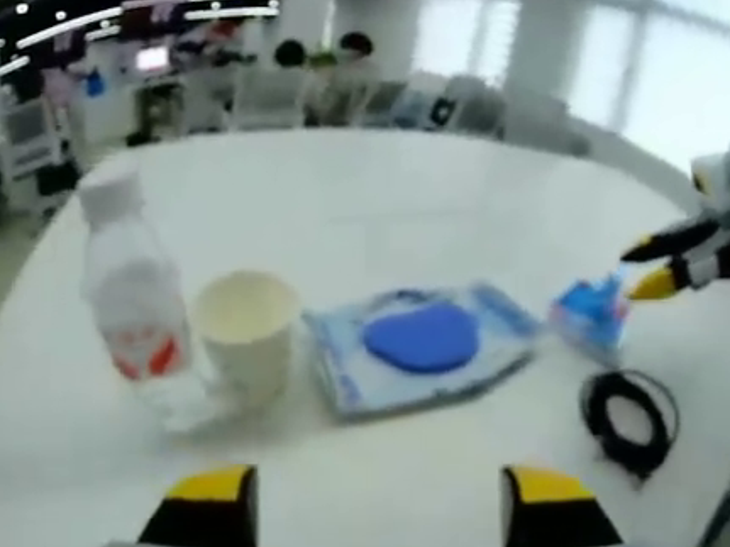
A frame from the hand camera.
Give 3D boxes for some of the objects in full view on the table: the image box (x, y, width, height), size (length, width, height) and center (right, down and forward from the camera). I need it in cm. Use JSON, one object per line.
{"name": "beige paper cup", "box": [195, 271, 105, 137], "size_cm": [6.2, 6.0, 8.0], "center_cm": [-7.7, 5.1, 23.3]}

